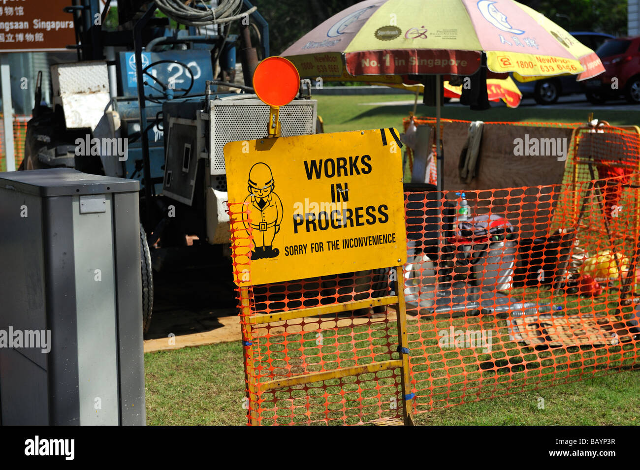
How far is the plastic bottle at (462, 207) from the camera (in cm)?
789.5
